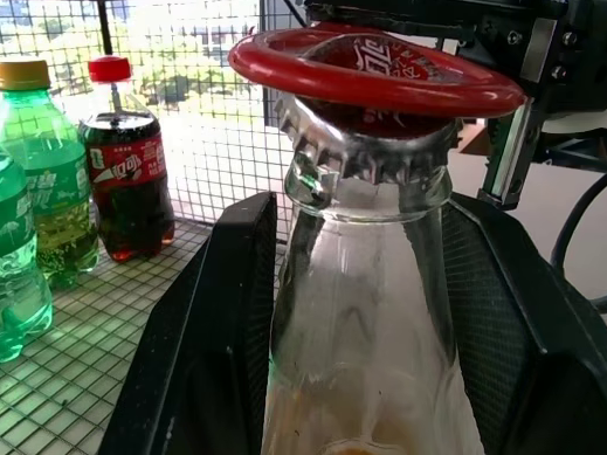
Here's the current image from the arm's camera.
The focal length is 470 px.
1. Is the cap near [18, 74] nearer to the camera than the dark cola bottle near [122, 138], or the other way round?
Pretty sure it's the cap.
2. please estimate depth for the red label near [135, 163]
0.334 m from the camera.
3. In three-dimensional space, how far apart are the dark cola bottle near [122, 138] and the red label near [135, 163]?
approx 0.020 m
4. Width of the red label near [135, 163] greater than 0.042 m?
No.
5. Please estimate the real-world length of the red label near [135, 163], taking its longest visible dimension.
Best guess, 0.054 m.
